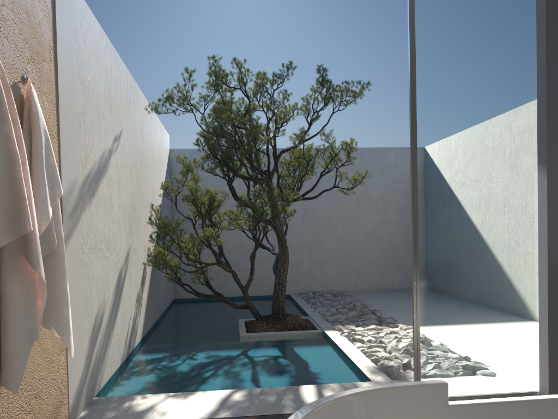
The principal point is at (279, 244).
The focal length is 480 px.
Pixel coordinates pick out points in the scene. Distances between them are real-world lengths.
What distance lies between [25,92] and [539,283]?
11.2ft

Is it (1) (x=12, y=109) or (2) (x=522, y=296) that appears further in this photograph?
(2) (x=522, y=296)

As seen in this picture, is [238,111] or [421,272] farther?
[238,111]

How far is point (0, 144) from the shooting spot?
6.85 feet

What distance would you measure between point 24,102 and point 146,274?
3695 millimetres

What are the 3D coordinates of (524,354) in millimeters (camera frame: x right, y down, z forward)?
(1720, 769, 3377)

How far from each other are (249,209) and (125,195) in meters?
4.20

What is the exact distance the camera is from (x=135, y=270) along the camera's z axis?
5.33 metres

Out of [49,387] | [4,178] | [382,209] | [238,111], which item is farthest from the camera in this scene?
[382,209]

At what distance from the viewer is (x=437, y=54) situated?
3252 mm

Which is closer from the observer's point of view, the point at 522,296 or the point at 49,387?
the point at 49,387

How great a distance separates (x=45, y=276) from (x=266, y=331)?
11.9ft

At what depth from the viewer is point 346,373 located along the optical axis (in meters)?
4.22

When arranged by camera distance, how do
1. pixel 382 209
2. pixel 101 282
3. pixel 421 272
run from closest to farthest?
pixel 421 272
pixel 101 282
pixel 382 209

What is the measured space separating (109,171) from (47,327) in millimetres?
2094

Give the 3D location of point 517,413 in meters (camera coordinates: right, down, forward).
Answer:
(0.78, 0.56, 1.58)

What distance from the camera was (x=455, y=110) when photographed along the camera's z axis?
328cm

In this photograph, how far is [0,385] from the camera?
217cm

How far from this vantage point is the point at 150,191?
21.3 ft

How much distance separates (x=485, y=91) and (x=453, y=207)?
82cm

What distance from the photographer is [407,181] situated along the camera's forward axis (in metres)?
9.30

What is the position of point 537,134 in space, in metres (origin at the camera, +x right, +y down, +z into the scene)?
(1.78, -0.76, 3.32)

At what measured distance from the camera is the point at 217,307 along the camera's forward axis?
8.09 meters
